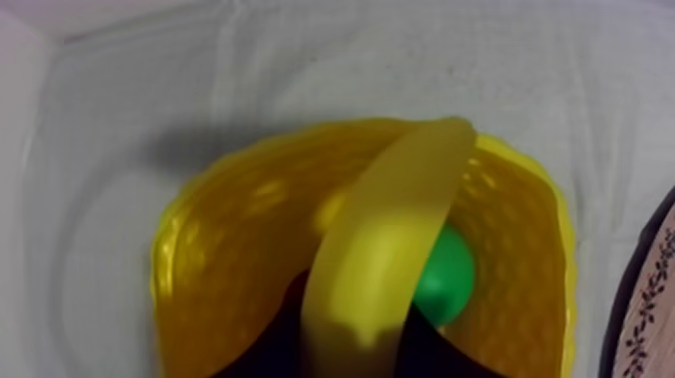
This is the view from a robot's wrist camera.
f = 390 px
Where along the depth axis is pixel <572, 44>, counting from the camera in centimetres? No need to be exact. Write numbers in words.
twenty-seven centimetres
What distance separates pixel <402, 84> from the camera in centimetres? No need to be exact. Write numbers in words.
twenty-nine centimetres
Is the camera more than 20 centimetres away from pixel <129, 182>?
yep
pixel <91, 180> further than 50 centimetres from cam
nope
